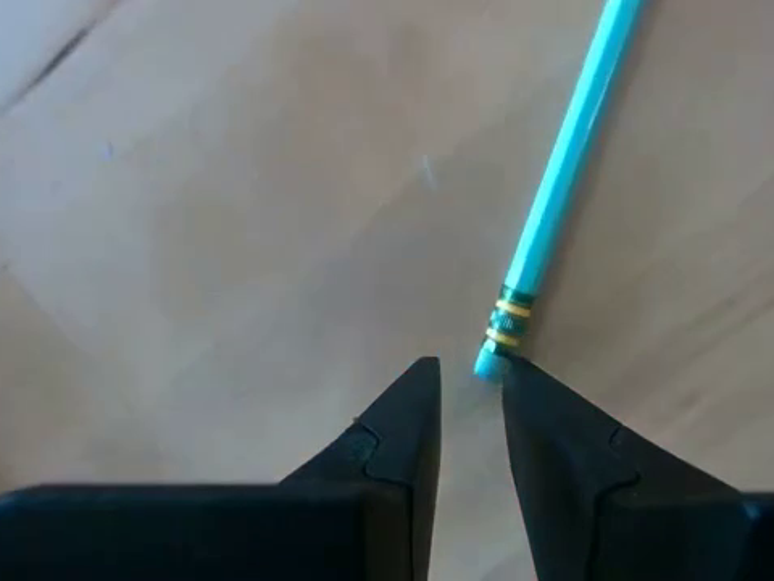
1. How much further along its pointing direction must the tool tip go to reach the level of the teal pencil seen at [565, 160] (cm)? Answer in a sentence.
Along the gripper's pointing direction, the teal pencil seen at [565, 160] lies ahead of the fingertips by 0.8 cm.
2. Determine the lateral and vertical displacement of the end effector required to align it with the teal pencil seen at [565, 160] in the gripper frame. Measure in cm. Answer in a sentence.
To face the teal pencil seen at [565, 160] head-on, the hand should translate 1.6 cm right and 4.5 cm up.
